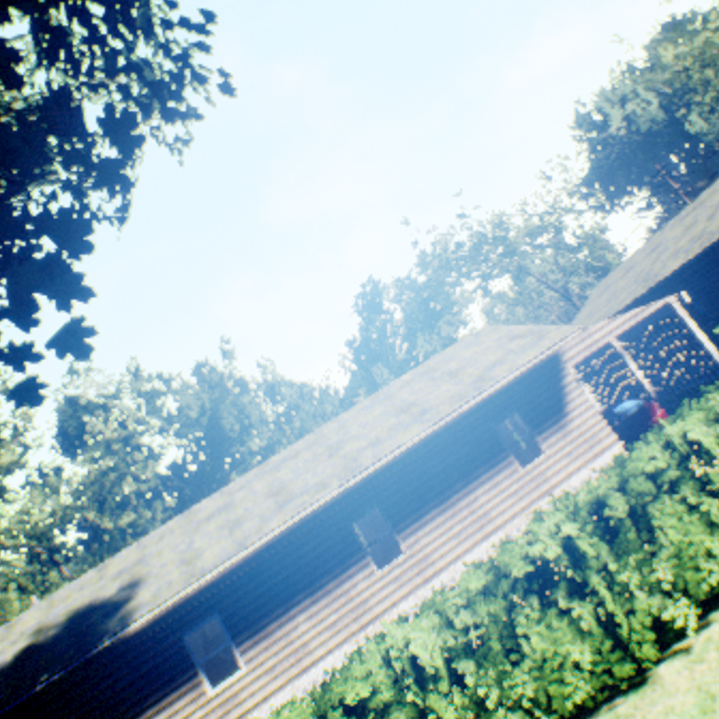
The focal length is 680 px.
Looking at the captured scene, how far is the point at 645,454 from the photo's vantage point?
410 inches

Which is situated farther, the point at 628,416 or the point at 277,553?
the point at 628,416

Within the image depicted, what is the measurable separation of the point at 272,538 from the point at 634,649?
11.7m

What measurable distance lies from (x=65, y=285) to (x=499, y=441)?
553 inches

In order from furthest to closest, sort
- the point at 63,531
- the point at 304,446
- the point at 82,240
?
1. the point at 63,531
2. the point at 304,446
3. the point at 82,240

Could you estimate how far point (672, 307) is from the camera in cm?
2251

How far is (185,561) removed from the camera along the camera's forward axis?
19.8m

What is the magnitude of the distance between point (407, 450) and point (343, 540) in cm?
302

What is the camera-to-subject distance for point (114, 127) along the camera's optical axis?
33.1 feet

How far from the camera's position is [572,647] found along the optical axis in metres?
9.62

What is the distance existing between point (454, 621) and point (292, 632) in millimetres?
10798

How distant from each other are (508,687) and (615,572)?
217 cm

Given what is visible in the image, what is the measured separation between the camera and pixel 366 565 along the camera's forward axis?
780 inches

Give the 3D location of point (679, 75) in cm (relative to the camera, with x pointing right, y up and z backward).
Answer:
(3485, 3082, -6975)

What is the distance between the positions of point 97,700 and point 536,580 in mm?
13618

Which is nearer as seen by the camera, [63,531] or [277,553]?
[277,553]

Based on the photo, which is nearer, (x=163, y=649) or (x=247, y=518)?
(x=163, y=649)

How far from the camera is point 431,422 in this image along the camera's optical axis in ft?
64.4

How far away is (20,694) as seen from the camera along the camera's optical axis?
1735cm

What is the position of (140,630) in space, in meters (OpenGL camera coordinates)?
(-5.59, -6.72, -19.02)

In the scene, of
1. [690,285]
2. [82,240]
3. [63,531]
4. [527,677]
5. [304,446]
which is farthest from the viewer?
[63,531]

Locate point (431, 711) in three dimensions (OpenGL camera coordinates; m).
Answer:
(1.00, -4.69, -10.26)

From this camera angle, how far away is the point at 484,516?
20.3 meters
